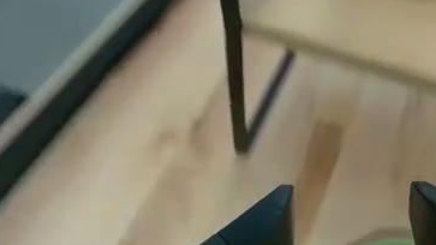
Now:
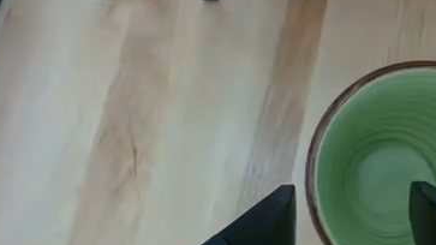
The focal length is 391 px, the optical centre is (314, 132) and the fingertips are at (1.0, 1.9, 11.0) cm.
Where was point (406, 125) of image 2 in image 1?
out of view
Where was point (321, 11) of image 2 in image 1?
[326, 179]
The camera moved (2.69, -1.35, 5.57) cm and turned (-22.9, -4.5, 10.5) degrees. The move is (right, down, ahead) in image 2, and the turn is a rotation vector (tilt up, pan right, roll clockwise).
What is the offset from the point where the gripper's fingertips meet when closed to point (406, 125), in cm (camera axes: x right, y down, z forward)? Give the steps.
In image 1: out of view, so can't triangulate
Estimated depth ≈ 22.2 cm
Right of the camera = (x - centre x) * depth / focal length = (406 - 314) * 22.2 / 391 = 5.2 cm
Down from the camera = (y - centre y) * depth / focal length = (125 - 132) * 22.2 / 391 = -0.4 cm
From the fingertips = (right, down, depth) - fingertips = (5.2, -0.4, 22.2) - (1.0, 1.9, 11.0) = (4.2, -2.3, 11.2) cm
Is that point where the fingertips would close? no
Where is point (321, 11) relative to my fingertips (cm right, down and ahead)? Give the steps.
In image 1: (326, 179)
Lens distortion: small
With the camera's turn undone = (326, 179) rotated by (22.9, 4.5, -10.5) degrees = (352, 14)
Shift in x = 352 - 321 = 31 px
Pixels from centre = 352 - 314 = 38 px
Depth = (focal length * move right - pixels from centre * move ahead) / shift = (391 * 2.69 - 38 * 5.57) / 31 = (1051.79 - 211.66) / 31 = 840.13 / 31 = 27.1 cm
Right of the camera = (x - centre x) * depth / focal length = (321 - 314) * 27.1 / 391 = 0.5 cm
Down from the camera = (y - centre y) * depth / focal length = (11 - 132) * 27.1 / 391 = -8.4 cm
From the fingertips = (right, down, depth) - fingertips = (0.5, -8.4, 27.1) - (1.0, 1.9, 11.0) = (-0.5, -10.3, 16.1) cm
Is that point where the fingertips would close? no
